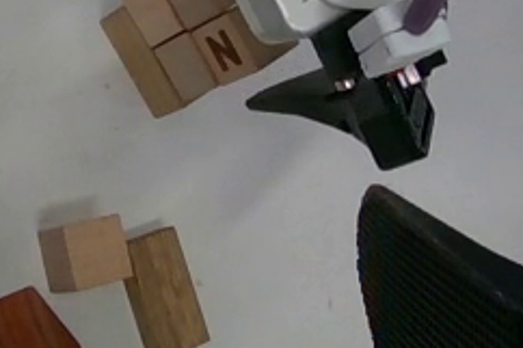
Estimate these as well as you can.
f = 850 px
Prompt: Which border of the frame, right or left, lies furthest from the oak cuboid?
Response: right

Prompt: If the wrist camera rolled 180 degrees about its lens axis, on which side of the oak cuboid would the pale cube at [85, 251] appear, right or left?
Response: right

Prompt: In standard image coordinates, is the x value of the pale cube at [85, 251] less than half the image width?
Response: yes

